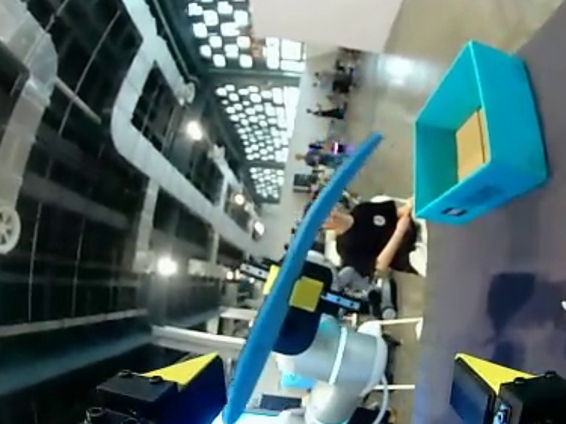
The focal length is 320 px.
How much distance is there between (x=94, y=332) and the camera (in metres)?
4.891

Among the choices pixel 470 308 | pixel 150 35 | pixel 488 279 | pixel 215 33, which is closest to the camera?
pixel 488 279

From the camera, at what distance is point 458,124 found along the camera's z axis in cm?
78.3

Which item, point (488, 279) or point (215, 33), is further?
point (215, 33)

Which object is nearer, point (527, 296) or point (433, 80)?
point (527, 296)

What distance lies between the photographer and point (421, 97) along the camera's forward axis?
3.384m

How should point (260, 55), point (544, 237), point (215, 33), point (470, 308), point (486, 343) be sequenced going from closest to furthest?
point (544, 237)
point (486, 343)
point (470, 308)
point (215, 33)
point (260, 55)

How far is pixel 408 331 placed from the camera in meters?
2.917

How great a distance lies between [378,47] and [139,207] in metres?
5.869

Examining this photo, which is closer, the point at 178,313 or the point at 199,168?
the point at 178,313

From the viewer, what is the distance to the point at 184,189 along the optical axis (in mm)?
7576

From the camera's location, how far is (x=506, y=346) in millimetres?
466

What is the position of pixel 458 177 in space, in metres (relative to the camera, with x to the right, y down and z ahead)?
(0.484, -0.108, 0.792)

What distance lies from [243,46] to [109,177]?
14.052 ft

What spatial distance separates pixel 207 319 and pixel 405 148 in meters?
6.171

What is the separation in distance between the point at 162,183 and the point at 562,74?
7209mm

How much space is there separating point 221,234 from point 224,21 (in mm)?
5290

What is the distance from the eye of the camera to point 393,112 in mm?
4699

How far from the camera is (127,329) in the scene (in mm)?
5761

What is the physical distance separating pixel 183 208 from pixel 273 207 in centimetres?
227.7

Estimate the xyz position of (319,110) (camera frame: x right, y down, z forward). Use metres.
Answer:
(0.828, -2.516, 7.580)

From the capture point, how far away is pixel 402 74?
436.7cm

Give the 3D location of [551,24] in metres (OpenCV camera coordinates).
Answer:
(0.494, -0.399, 0.374)
